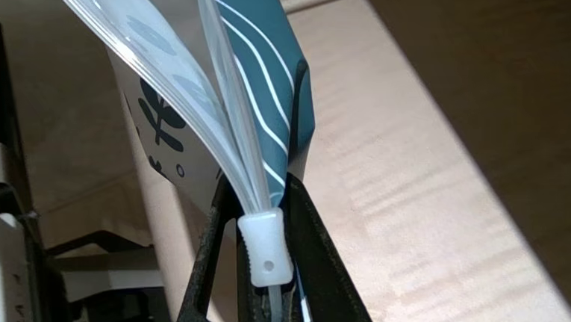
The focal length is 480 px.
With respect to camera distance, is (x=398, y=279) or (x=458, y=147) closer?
(x=398, y=279)

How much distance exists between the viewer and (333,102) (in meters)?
0.345

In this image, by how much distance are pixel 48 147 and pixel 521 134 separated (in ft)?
3.879

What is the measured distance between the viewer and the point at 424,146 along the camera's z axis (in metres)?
0.321

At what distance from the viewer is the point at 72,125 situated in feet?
4.085

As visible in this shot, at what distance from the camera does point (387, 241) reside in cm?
28.9

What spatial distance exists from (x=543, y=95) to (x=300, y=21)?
17.6 cm

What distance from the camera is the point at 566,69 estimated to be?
0.345 metres

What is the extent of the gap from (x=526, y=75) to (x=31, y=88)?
1.348 m

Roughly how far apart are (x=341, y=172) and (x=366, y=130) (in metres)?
0.036

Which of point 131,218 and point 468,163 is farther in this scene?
point 131,218

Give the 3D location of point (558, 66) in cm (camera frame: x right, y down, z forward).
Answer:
(17.6, -6.0, 34.7)

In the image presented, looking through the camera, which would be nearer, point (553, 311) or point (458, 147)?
point (553, 311)

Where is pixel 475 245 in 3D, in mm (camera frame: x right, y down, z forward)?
(105, 48, 284)

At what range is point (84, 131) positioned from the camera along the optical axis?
1227 millimetres

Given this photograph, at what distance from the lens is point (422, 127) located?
329mm

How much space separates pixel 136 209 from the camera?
1093 mm

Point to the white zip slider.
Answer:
[265,249]
